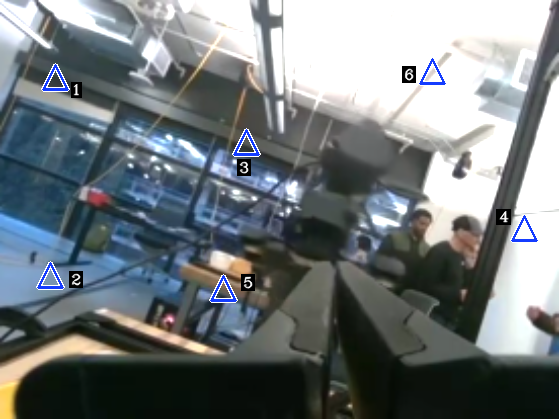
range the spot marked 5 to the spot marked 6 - 236 centimetres
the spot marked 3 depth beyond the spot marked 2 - 65 centimetres
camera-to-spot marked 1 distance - 478 centimetres
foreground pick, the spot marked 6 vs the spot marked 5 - The spot marked 5
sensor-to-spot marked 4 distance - 332 centimetres
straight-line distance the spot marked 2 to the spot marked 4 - 461 centimetres
